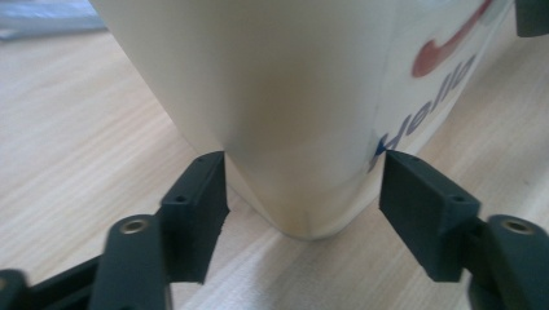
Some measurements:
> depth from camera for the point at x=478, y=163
~150 mm
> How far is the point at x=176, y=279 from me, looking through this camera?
~74 mm
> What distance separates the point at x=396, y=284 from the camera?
~121 mm
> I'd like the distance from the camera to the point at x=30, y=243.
~157 mm
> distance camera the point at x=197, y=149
~167 mm
